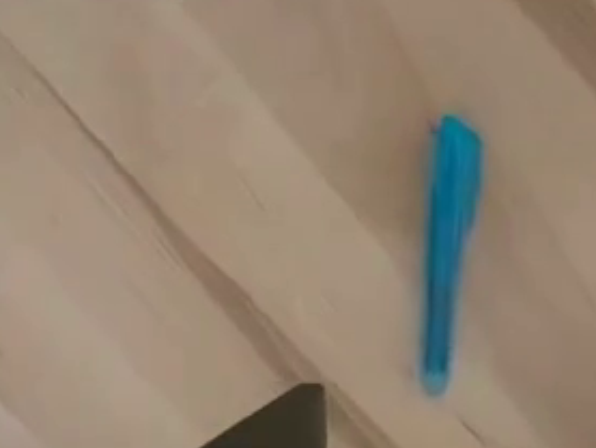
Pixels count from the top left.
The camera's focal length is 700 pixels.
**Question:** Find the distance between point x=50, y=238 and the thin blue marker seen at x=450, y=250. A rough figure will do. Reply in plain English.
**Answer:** As the crow flies, point x=50, y=238 to the thin blue marker seen at x=450, y=250 is 13 cm.

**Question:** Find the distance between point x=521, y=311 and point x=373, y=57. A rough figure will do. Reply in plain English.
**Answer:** As the crow flies, point x=521, y=311 to point x=373, y=57 is 9 cm.

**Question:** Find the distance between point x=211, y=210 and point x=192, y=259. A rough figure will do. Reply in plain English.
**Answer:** As the crow flies, point x=211, y=210 to point x=192, y=259 is 2 cm.

